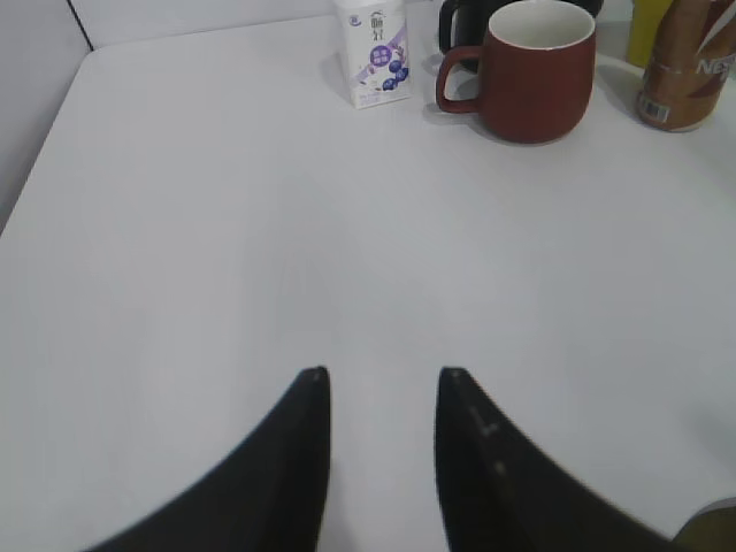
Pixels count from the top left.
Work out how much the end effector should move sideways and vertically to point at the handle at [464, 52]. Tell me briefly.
Just 6.8 cm to the right and 6.5 cm up.
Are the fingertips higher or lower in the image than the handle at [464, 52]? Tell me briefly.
In the image, the fingertips appear lower than the handle at [464, 52].
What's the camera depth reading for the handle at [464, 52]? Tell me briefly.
Maybe 43.7 cm.
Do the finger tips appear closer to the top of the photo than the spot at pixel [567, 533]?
Yes.
